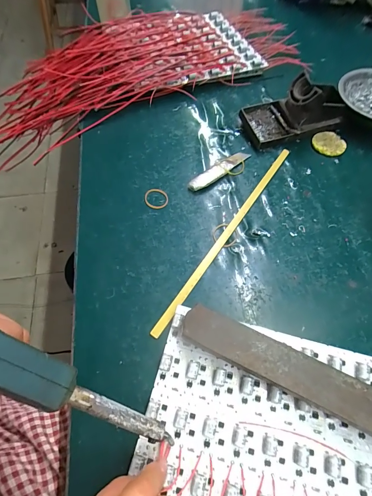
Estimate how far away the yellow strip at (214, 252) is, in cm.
35.3
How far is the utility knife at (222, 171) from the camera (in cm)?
39.8
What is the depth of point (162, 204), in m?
0.373
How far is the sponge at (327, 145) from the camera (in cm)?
42.9
